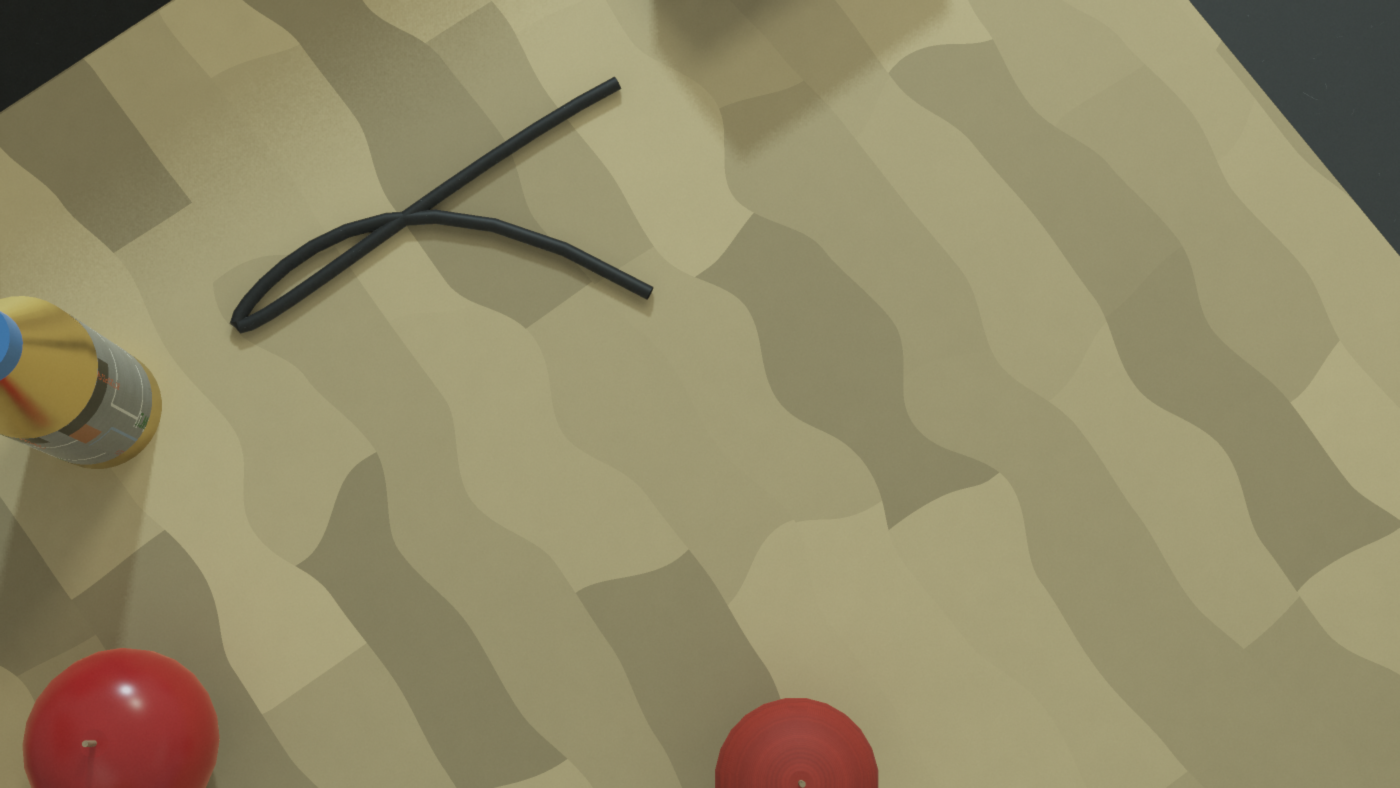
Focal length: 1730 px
What depth would a depth sensor at the camera report for the point at 276,358 (inches)? Number only.
=> 31.7
distance from the point at 276,358 to the point at 351,264 (inches)? Number only.
=> 2.2
How far is the point at 136,754 from where the picture was taken (inches)? Number only.
=> 27.6
The point at 1147,210 is how far from the camera (inches)? Number only.
=> 32.3
What's the depth to the point at 1134,450 (inches)? Number only.
=> 31.4
